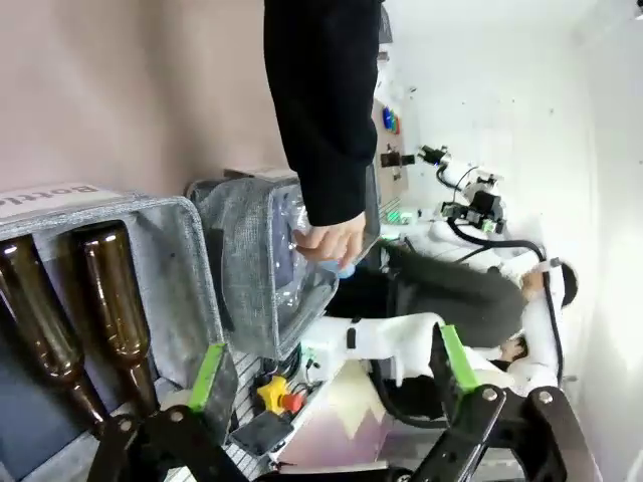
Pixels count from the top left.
As far as I can tell, the spot at pixel (455,48) is 116 in from the camera.
The 3D distance between the spot at pixel (455,48) and the spot at pixel (231,254) comes to 135 in.
Relative to the camera, the spot at pixel (365,445) sits at a depth of 43 in.
The real-world distance between the spot at pixel (365,445) and the spot at pixel (357,445) is approximately 3 in.
